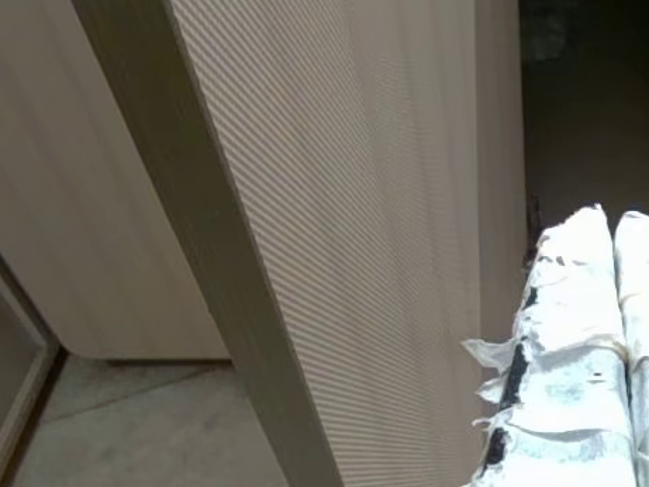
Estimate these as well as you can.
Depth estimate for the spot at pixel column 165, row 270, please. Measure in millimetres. 854mm
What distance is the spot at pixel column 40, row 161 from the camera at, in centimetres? 78.0cm
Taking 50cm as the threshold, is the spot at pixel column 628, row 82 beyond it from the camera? yes
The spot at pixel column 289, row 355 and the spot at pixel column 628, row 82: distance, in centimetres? 94.9cm
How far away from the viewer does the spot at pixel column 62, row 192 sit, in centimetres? 80.3cm
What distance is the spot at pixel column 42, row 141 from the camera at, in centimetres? 76.4cm
